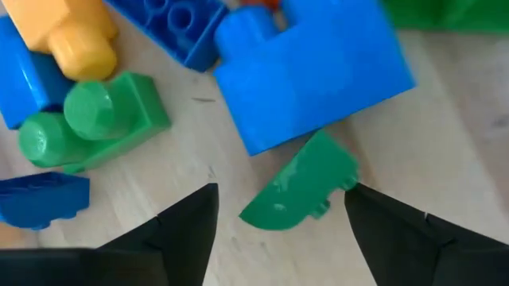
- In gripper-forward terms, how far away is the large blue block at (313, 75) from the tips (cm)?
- 0.5 cm
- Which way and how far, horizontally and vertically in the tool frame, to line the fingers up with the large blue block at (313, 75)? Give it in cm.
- right 1.2 cm and up 4.7 cm
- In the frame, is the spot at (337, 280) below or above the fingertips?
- below
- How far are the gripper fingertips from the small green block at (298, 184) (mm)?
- 9 mm
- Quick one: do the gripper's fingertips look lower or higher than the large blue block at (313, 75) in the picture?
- lower
